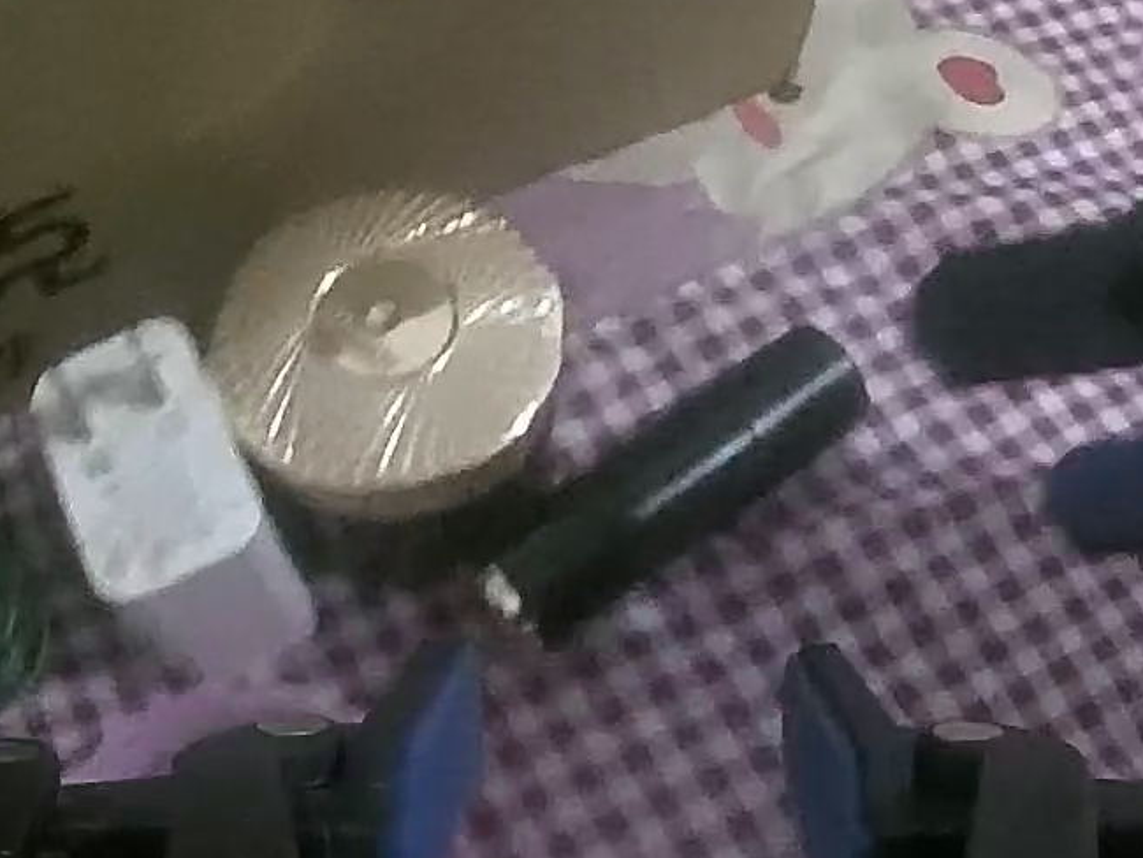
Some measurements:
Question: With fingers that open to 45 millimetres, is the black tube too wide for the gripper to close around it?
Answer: no

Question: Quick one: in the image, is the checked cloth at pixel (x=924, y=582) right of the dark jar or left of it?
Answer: right

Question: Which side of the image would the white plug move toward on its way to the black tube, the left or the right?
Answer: right

